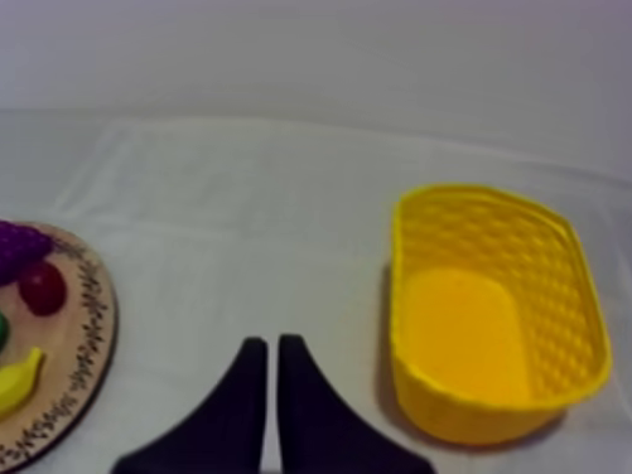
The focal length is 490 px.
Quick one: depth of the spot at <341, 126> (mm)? 658 mm
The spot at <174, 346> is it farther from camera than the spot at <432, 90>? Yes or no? No
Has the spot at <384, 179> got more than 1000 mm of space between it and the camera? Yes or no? No
